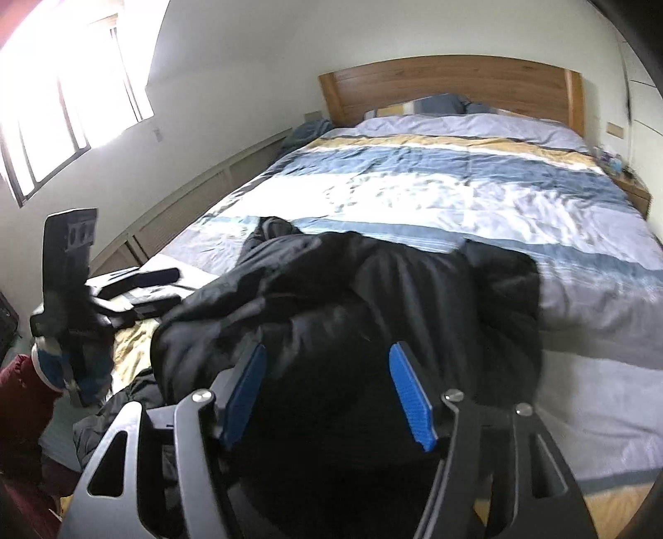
Tell me the distance from the viewpoint to the spot at (470, 102). I need it in millimeters.
1108
Along the viewing direction, how far away is the spot at (185, 206), in millimeters?
1363
Is the spot at (138, 164) nearer to the point the photo was taken from than the spot at (300, 202)? Reply YES or NO.
NO
What's the distance to the spot at (483, 163) from the camera position, in millimeters?
724
How far off is the spot at (138, 164) from the spot at (483, 163), in millimeters?
1667
How far is the spot at (414, 316) from where the picture was taken, in millimeters?
206
How much distance separates the camera from the spot at (148, 139), in millimeters?
1021
